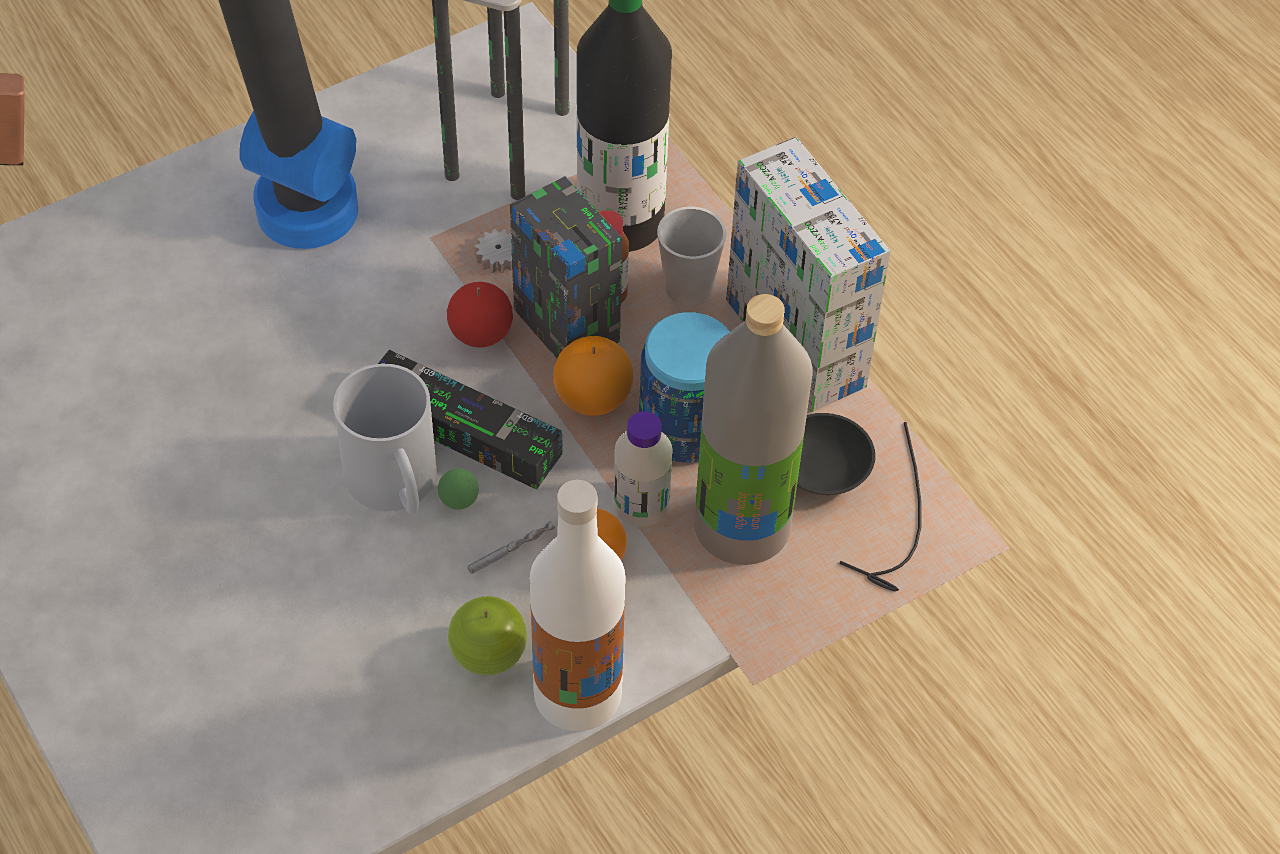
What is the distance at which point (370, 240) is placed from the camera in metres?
2.192

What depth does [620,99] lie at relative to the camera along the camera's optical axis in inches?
79.34

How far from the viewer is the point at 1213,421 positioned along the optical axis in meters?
2.900

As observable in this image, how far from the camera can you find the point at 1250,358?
9.721 ft

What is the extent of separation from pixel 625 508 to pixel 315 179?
1.458 feet

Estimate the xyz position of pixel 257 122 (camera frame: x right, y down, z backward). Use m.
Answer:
(-0.362, -0.288, -2.084)

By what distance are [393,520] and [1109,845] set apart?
40.12 inches

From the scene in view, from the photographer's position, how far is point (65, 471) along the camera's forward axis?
202.1cm

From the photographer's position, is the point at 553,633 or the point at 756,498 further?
the point at 756,498

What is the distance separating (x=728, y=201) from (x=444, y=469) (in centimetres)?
117.6

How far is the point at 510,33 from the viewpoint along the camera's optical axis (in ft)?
6.694

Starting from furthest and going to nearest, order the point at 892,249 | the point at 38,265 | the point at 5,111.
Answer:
the point at 892,249
the point at 38,265
the point at 5,111

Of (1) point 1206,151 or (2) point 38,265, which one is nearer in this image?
(2) point 38,265

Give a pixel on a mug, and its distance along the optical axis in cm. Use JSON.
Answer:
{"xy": [386, 414], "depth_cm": 202.1}

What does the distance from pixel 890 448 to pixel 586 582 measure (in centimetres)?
45.5

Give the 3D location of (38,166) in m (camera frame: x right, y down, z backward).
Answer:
(-0.853, -0.369, -3.119)

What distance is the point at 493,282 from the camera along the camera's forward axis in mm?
2163

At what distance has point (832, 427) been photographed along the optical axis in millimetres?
2052
